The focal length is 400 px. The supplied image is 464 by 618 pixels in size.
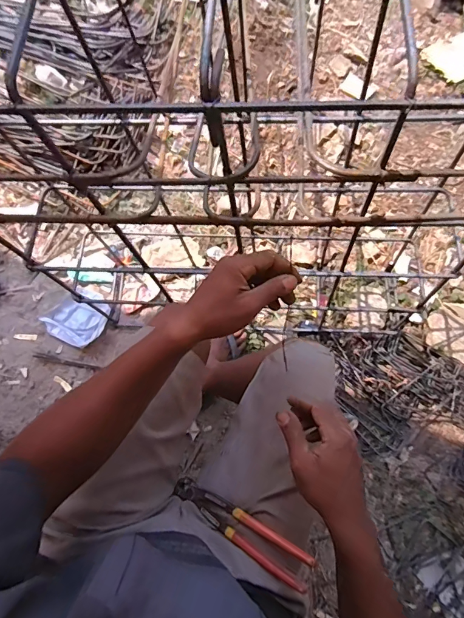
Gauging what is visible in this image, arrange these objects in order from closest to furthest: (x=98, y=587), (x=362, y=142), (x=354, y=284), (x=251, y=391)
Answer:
(x=98, y=587) < (x=251, y=391) < (x=354, y=284) < (x=362, y=142)

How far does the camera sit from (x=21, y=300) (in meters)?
1.111

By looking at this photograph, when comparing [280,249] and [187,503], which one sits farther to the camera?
[280,249]

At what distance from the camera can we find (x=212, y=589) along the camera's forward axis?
0.440 meters

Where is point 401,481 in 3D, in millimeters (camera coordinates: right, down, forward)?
(408, 417, 959)

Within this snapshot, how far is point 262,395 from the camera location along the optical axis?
60.1 centimetres

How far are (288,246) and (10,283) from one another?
79.6 centimetres

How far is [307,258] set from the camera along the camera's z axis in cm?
116.1

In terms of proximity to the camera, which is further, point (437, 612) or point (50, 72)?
point (50, 72)

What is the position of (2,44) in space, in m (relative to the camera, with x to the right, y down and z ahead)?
(-0.780, -0.900, 1.353)

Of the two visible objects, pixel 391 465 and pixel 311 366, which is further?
pixel 391 465

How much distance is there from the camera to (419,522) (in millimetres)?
923

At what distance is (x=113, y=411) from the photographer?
0.427 m

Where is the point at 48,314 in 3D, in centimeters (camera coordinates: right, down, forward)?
(-50.0, 1.6, 108.6)

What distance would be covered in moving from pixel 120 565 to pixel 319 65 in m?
1.486

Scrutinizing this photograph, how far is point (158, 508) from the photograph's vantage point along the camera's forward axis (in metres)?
0.556

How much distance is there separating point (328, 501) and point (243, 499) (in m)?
0.177

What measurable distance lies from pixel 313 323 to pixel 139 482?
2.250 feet

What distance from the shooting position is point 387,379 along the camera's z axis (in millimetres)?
1004

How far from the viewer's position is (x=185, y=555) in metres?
0.488

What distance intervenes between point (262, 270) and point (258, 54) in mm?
1262

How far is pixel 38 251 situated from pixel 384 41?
4.461 ft

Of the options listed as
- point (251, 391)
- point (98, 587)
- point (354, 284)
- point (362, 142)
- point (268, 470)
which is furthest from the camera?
point (362, 142)
